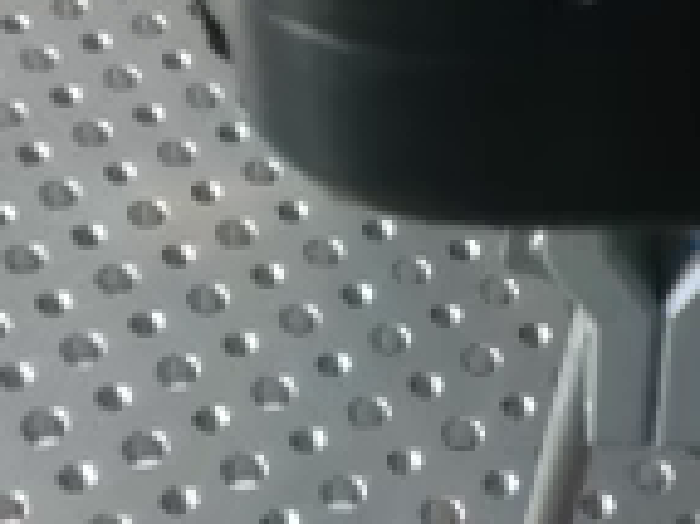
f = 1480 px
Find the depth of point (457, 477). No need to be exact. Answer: 0.30 meters
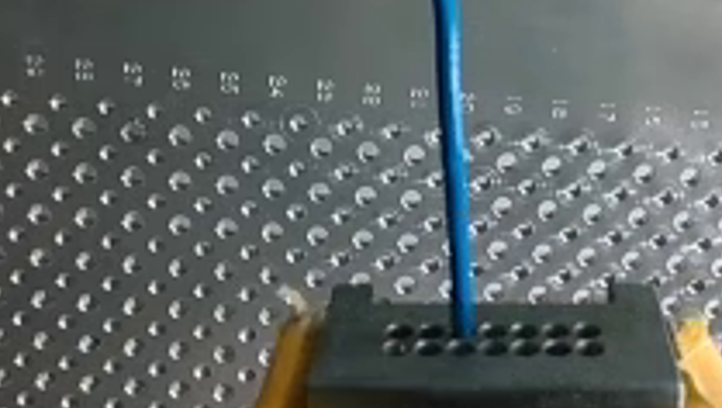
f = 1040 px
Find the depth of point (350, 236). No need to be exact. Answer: 0.46 meters
